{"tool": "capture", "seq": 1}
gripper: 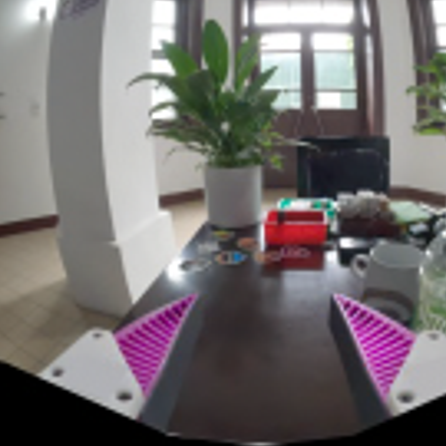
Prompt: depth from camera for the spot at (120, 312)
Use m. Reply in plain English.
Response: Depth: 1.49 metres.

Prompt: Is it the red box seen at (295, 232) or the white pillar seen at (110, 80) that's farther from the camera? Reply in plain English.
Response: The white pillar is the farther one.

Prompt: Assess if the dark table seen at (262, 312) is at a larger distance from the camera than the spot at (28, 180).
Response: nope

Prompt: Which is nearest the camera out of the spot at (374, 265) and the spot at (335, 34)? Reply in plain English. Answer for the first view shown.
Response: The spot at (374, 265) is nearer.

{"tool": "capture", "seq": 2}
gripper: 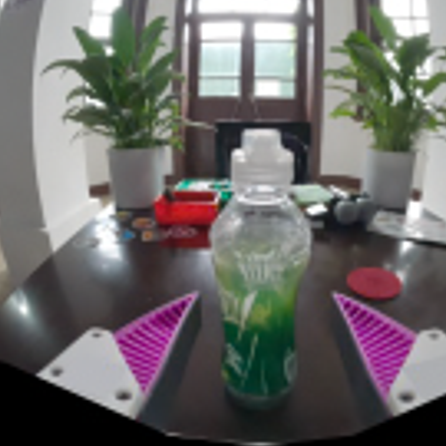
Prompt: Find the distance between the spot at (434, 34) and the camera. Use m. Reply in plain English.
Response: The camera is 0.97 metres from the spot at (434, 34).

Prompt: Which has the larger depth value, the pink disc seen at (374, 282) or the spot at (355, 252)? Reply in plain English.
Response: It's the spot at (355, 252).

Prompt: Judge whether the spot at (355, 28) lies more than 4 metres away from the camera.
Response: nope

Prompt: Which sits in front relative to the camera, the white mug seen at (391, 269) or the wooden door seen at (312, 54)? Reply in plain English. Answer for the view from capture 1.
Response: Going with the white mug.

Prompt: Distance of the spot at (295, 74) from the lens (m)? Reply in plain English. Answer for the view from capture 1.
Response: The camera is 3.29 metres from the spot at (295, 74).

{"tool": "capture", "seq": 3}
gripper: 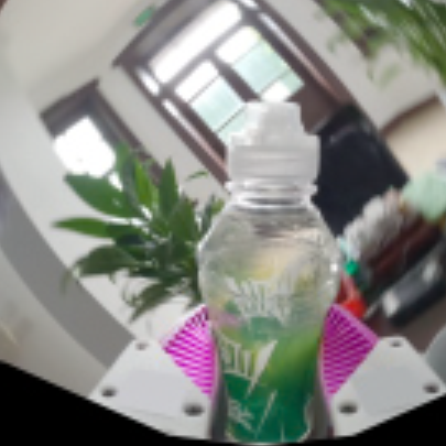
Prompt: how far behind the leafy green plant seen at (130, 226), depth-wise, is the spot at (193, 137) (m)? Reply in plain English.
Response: About 2.91 metres.

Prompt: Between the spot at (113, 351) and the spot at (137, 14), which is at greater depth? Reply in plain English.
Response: the spot at (137, 14)

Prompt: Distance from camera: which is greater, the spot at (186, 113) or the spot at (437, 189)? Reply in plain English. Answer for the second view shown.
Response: The spot at (186, 113).

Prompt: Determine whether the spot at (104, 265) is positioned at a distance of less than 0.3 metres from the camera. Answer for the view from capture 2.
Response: nope

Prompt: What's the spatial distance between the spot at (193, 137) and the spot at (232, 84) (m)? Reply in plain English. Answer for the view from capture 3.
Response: Estimated: 0.83 metres.

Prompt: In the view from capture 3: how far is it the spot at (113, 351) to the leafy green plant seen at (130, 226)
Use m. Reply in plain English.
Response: Roughly 1.00 metres.

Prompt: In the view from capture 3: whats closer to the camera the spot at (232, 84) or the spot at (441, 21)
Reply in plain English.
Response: Going with the spot at (441, 21).

